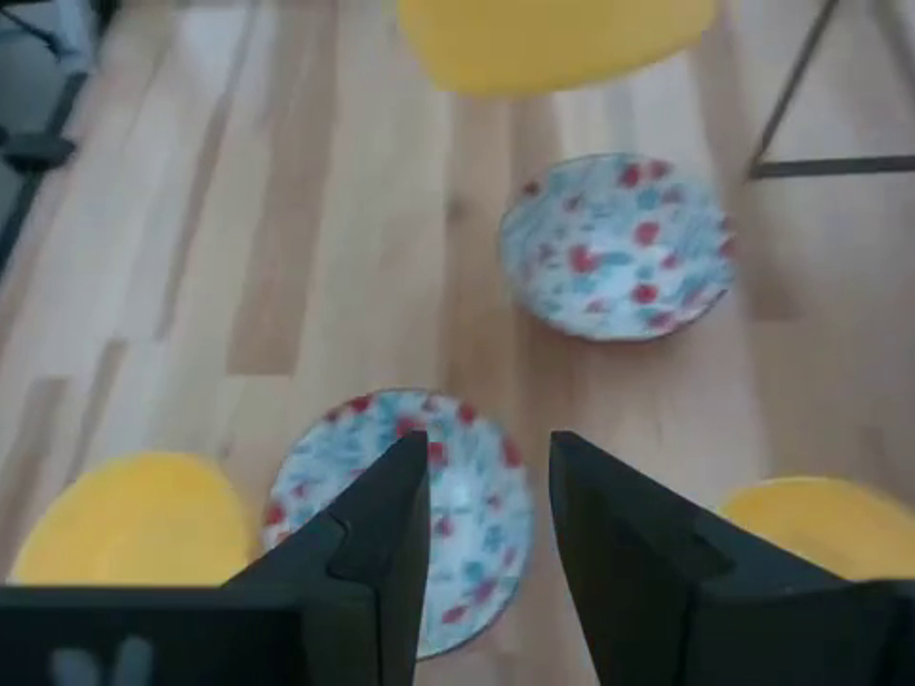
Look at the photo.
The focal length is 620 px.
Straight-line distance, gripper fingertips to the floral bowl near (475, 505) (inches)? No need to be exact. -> 8 inches.
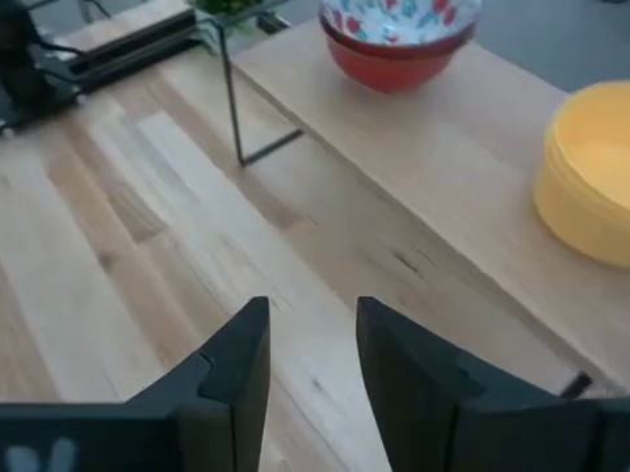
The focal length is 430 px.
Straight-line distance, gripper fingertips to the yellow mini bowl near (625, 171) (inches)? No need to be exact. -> 11 inches.
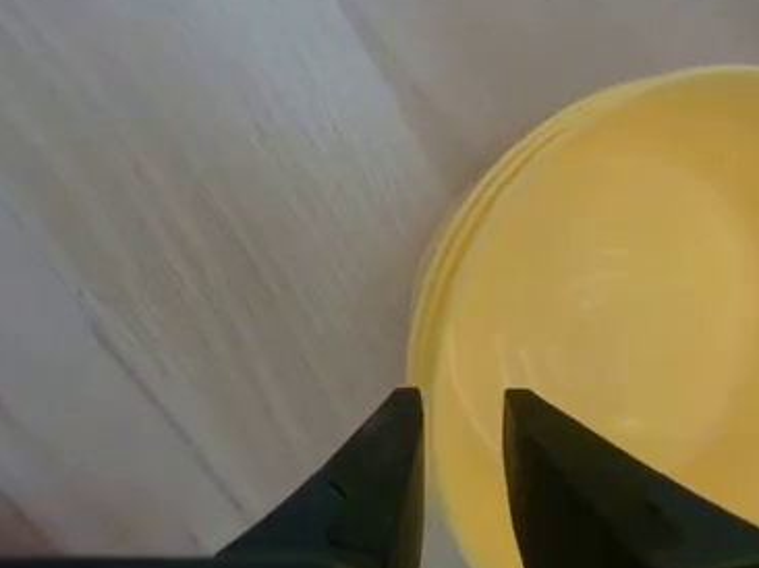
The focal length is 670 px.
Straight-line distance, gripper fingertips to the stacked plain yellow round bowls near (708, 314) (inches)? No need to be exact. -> 4 inches.
